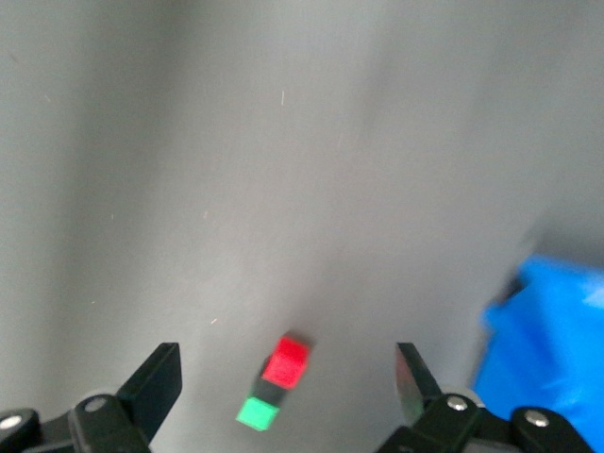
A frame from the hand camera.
Q: I'm about to grab the green cube seen at column 257, row 414. How wide is it? A rough figure will do.
A: My estimate is 0.04 m.
Q: Give me the width of the red cube seen at column 286, row 367, please. A rough figure will do.
A: I'd put it at 0.04 m.
Q: How far would I have to move to get from the red cube seen at column 286, row 367 to the green cube seen at column 257, row 414 in a straight line? A rough figure will do.
A: Around 0.08 m.
